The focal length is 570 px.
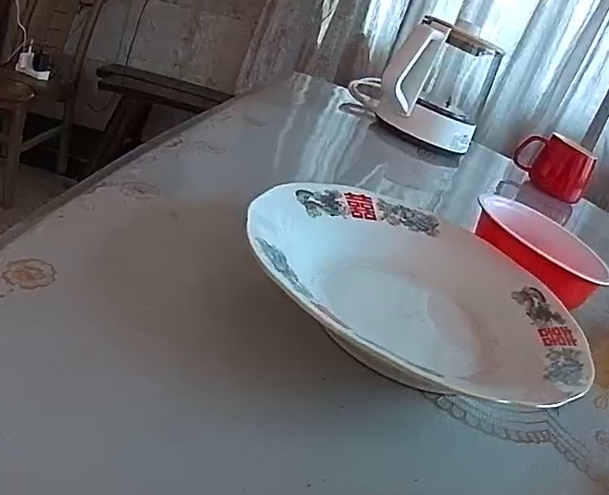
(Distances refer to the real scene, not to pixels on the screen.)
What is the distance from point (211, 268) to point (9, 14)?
2.370 m

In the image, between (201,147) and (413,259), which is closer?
(413,259)

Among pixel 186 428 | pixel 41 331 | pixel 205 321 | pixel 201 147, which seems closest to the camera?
pixel 186 428

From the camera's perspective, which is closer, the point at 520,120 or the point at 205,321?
the point at 205,321

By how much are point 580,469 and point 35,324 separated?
0.267 m

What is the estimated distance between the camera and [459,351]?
11.97 inches

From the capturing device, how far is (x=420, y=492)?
0.201 m

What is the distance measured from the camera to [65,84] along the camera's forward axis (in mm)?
2054

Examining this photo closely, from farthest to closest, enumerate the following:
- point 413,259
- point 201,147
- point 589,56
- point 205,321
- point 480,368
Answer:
point 589,56 → point 201,147 → point 413,259 → point 480,368 → point 205,321

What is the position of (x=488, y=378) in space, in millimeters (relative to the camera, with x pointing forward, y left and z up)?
(279, -95, -65)

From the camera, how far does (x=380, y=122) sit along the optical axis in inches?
30.21

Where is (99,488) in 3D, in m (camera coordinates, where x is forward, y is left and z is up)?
(0.160, 0.066, -0.073)

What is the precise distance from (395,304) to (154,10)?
6.763 ft

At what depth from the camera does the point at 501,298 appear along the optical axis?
336mm

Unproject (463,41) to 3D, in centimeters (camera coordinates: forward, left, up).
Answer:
(67.3, -19.4, 27.1)

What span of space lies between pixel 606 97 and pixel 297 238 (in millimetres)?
1851

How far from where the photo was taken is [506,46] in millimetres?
1773

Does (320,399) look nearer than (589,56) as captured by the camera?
Yes

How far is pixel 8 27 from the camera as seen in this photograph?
2069 millimetres

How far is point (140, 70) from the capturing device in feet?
6.852

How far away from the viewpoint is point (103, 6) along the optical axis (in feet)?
6.682

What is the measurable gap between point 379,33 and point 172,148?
1624 millimetres

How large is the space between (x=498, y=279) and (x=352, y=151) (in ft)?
0.916
